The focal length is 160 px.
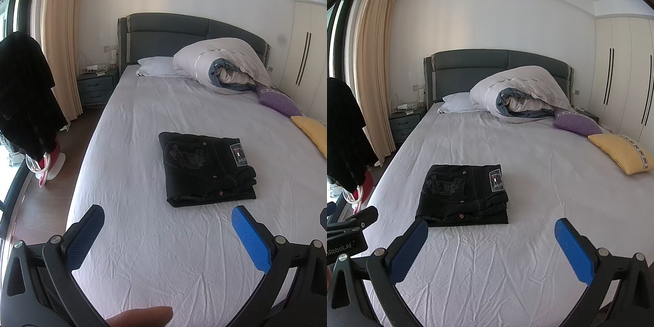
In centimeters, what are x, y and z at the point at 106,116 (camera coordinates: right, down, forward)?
(-24.3, -20.0, 61.4)

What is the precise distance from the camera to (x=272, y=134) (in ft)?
2.02

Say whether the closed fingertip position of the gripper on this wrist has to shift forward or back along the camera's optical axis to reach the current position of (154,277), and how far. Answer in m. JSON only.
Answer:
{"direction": "forward", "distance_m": 0.109}

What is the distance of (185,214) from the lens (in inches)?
13.57

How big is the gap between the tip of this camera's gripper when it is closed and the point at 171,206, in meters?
0.24

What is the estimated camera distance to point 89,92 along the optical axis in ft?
4.64

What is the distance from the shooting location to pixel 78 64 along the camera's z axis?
132.1 cm

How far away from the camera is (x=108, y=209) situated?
33.8cm

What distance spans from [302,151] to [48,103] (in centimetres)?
145.9

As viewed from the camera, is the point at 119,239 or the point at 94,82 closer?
the point at 119,239

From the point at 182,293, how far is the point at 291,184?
492mm

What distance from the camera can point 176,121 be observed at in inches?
23.87

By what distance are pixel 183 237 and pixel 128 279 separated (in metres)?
0.15

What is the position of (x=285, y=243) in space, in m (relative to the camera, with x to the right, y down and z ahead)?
(0.072, 0.047, 0.061)

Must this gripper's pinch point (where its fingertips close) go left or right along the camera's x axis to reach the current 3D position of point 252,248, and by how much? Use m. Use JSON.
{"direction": "right", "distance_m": 0.053}

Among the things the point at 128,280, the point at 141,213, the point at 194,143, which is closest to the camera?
the point at 128,280

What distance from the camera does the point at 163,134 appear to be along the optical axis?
50.4 centimetres

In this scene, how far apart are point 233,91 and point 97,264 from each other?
1125 mm

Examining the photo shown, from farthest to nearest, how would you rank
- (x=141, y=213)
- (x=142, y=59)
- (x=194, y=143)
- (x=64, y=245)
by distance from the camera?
1. (x=142, y=59)
2. (x=194, y=143)
3. (x=141, y=213)
4. (x=64, y=245)

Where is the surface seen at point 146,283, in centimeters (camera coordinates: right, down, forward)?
(-3.5, 22.7, 23.0)

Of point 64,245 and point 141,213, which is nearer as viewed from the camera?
point 64,245

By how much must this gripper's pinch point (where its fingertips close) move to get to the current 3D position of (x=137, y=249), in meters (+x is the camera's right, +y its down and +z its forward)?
(-0.058, 0.141, 0.148)

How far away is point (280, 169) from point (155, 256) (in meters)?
0.52

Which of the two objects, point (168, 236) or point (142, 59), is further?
point (142, 59)

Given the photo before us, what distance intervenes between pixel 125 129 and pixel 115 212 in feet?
1.06

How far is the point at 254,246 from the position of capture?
0.249ft

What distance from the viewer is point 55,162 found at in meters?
1.04
